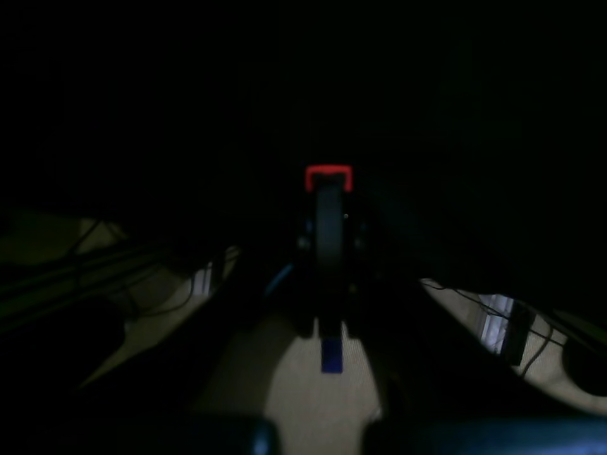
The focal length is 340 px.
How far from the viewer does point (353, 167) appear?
0.216 metres

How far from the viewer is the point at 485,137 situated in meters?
0.203

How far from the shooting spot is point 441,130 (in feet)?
0.677

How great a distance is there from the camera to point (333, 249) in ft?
0.317

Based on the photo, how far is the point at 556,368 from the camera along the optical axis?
87.5 centimetres

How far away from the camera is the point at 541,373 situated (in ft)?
2.907

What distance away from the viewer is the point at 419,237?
0.214 m

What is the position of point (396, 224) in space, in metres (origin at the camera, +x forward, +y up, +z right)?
(0.215, 0.002, 0.060)

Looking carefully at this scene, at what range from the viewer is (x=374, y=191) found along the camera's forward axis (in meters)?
0.216

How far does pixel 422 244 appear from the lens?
21.4 cm
